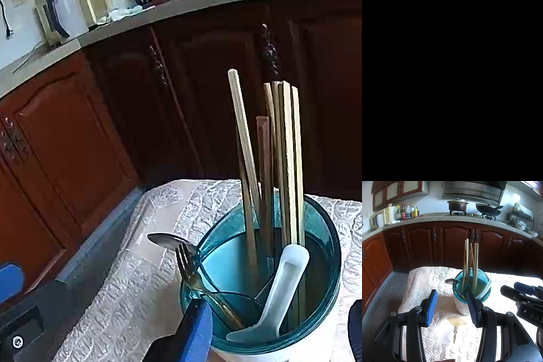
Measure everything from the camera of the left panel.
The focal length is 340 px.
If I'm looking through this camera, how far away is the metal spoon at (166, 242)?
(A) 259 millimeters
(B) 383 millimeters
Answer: (A)
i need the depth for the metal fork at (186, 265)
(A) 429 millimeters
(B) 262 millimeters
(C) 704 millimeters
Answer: (B)
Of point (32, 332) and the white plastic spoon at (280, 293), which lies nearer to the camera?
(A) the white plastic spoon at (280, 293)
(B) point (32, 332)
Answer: (B)
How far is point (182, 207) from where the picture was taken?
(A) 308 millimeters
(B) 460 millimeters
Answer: (B)
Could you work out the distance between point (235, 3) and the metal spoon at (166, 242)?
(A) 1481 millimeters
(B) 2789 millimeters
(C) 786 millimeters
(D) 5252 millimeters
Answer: (C)
